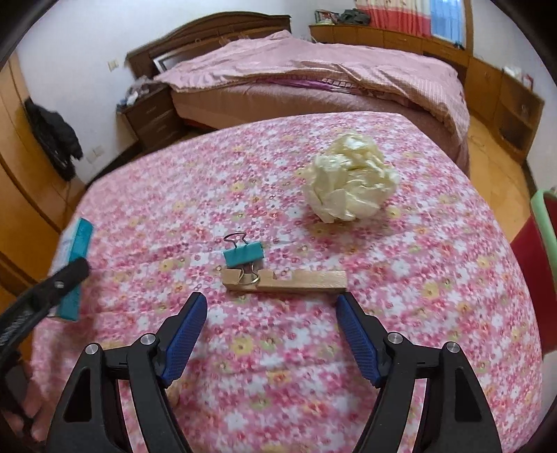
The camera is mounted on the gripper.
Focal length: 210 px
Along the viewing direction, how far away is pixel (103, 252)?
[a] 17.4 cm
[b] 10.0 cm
a

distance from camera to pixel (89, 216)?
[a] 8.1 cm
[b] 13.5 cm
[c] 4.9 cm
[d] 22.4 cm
d

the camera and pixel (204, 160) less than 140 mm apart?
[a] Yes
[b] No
b

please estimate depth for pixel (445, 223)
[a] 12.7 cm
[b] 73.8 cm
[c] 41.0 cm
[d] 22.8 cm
a

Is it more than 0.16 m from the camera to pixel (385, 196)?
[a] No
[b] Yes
a

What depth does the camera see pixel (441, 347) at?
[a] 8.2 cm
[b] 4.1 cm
a

